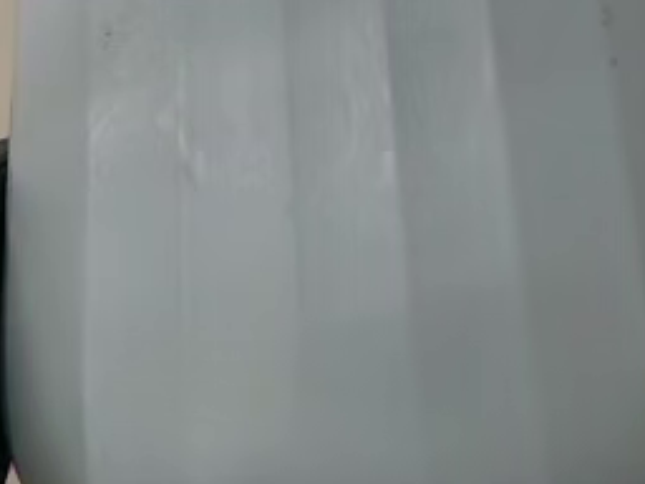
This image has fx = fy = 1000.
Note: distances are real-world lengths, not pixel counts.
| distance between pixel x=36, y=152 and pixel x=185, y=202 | 1.5 centimeters |
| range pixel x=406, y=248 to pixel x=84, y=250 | 2.4 centimeters |
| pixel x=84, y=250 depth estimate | 7.5 centimeters |
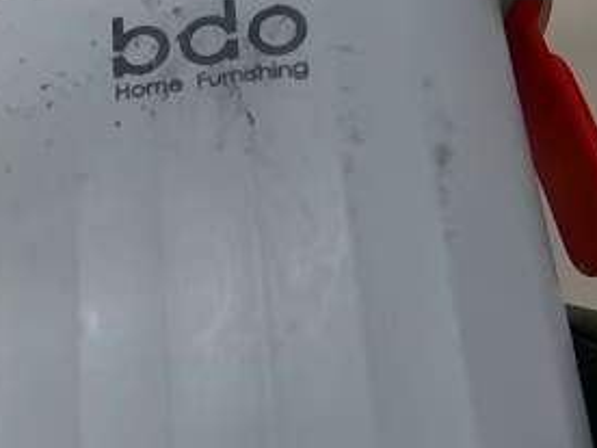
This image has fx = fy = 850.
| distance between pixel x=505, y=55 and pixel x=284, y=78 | 2.6 centimeters |
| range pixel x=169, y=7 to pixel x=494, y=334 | 4.4 centimeters |
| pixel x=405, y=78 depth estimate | 8.2 centimeters |
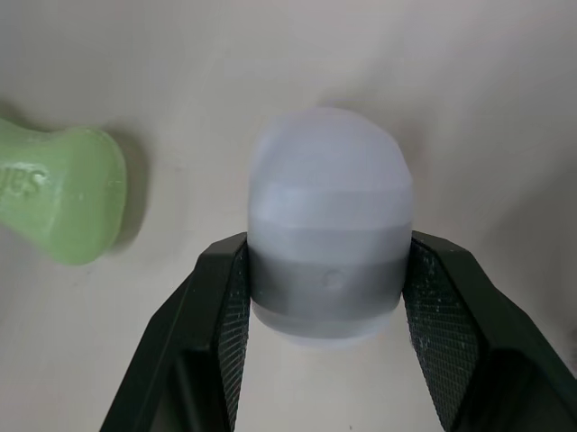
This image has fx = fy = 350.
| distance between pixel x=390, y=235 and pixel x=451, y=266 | 1.4 centimeters |
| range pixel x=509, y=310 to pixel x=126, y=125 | 12.7 centimeters |
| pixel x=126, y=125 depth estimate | 12.6 centimeters |
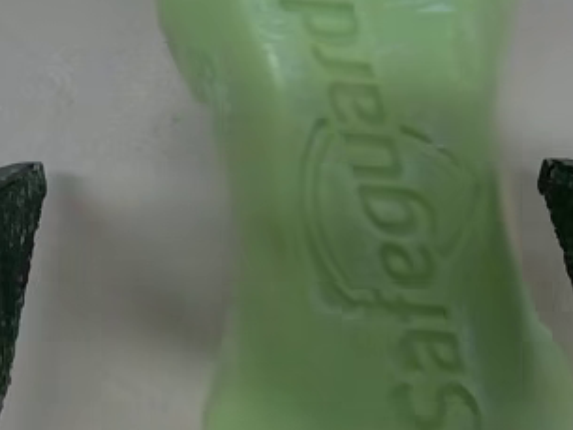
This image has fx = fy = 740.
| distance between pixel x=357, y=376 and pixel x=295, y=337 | 0.9 centimeters |
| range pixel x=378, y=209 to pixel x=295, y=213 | 1.0 centimeters |
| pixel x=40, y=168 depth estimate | 10.3 centimeters |
